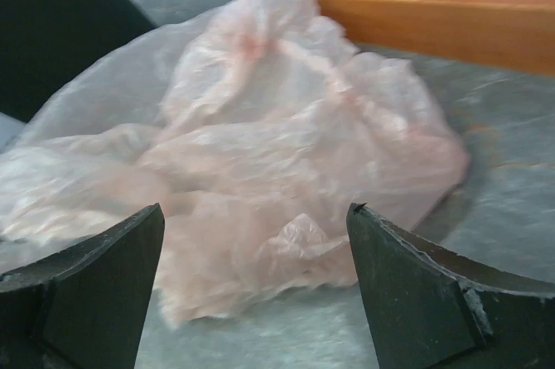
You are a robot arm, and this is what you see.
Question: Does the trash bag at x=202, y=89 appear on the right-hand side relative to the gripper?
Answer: nope

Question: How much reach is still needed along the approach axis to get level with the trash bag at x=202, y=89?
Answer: It's 125 mm.

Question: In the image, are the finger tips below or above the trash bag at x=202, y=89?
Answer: The finger tips appear below the trash bag at x=202, y=89 in the image.

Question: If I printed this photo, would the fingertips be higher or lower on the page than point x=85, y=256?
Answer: In the photo, the fingertips appear higher than point x=85, y=256.

